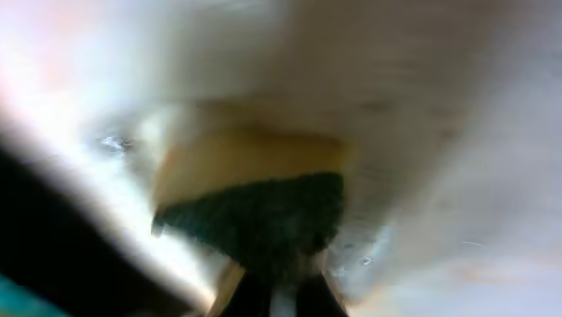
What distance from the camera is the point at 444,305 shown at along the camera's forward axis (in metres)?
0.115

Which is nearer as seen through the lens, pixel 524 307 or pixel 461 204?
pixel 461 204

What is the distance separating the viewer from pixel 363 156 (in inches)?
2.76

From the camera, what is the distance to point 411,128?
0.214ft

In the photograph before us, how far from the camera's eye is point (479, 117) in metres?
0.063

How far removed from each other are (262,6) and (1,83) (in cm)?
6.8

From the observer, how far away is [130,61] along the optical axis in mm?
62

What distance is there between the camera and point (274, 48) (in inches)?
2.23

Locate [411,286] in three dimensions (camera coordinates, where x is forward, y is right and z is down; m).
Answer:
(0.107, 0.047, 0.046)

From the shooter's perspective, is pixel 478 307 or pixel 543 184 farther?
pixel 478 307

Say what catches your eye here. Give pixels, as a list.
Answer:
- yellow-and-green sponge (256, 188)

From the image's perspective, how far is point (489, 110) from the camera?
62 millimetres

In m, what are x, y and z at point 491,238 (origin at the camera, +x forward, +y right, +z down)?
(0.087, 0.061, 0.023)

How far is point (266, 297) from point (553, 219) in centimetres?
7.7

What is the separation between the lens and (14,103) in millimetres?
74

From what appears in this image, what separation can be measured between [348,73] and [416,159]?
28 mm
